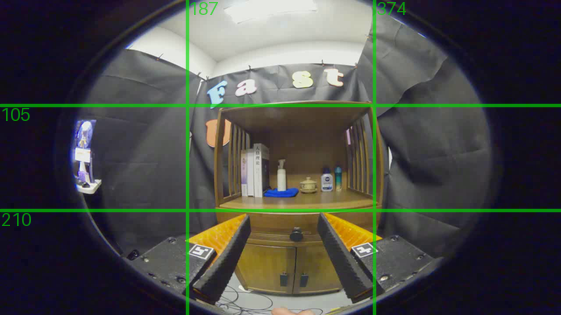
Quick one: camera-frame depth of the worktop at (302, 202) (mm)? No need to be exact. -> 498mm
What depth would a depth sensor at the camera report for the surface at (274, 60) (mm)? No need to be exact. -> 1461mm
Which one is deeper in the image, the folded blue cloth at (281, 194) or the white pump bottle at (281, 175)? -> the white pump bottle
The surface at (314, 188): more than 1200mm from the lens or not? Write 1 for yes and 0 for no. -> 0
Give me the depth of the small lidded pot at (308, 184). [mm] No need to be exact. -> 662mm
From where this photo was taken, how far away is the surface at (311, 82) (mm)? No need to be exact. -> 1239mm
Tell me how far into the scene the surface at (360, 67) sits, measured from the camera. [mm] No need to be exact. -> 1024mm
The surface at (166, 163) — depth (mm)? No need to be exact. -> 876mm
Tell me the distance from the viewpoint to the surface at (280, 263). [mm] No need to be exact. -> 354mm
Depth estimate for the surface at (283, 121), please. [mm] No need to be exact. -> 611mm
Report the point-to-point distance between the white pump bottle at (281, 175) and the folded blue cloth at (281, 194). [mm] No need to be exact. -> 138mm
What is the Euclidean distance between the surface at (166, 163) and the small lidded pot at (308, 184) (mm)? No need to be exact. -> 1135mm
